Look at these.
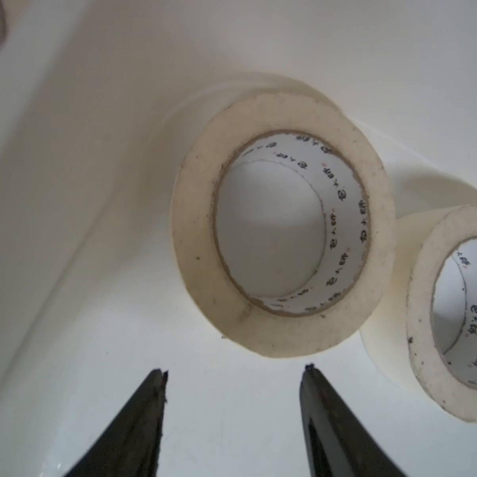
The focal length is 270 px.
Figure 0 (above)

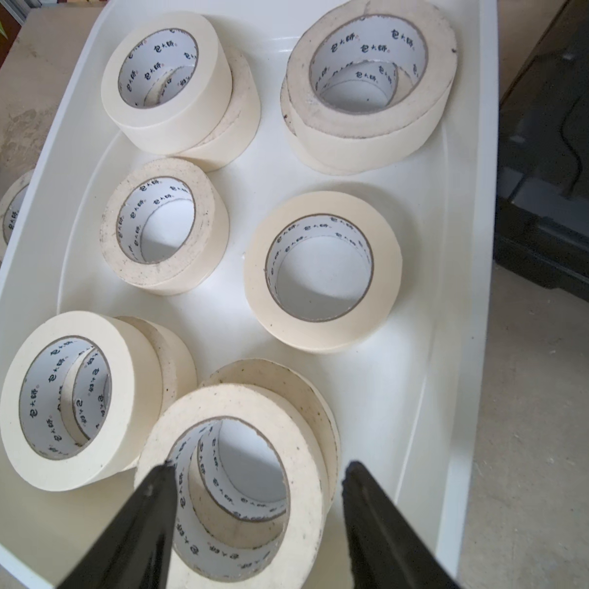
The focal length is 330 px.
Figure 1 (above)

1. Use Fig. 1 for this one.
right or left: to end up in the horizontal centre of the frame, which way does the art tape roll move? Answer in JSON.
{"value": "right"}
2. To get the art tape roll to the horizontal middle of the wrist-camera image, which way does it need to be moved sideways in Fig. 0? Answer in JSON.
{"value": "left"}
